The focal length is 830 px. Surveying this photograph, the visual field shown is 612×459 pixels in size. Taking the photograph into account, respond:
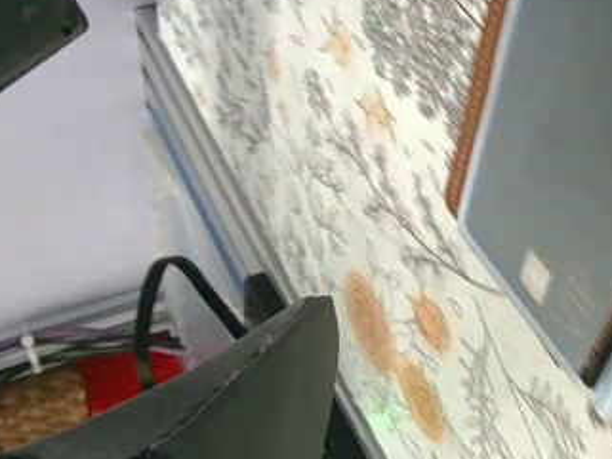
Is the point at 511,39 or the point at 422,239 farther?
the point at 422,239

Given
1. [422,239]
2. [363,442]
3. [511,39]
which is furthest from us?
[363,442]

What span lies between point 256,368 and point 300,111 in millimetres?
220

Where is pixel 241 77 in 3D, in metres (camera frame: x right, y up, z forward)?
(-0.026, 0.067, 0.376)

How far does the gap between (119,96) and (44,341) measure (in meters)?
0.238

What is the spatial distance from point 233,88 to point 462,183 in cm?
20.3

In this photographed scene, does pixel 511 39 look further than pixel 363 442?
No

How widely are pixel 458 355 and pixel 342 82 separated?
0.096 metres

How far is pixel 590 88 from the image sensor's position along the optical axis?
5.85 inches

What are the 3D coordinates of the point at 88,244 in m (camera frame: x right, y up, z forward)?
(-0.158, -0.011, 0.676)

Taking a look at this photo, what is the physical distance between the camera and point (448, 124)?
0.215m

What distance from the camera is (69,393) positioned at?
0.732 m

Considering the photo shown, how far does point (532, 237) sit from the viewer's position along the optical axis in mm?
180

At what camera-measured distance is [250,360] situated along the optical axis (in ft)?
0.365

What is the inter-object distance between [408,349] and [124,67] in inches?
13.82

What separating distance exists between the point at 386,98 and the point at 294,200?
0.381ft

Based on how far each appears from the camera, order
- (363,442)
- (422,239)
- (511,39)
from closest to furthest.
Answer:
(511,39), (422,239), (363,442)

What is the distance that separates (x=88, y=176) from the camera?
0.624 meters

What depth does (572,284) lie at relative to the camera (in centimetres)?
17.0

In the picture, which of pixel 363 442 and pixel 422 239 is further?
pixel 363 442

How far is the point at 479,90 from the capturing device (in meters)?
0.191

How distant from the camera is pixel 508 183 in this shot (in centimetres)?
18.4

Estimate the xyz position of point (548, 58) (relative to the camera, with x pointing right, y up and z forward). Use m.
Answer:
(0.048, 0.034, 0.157)
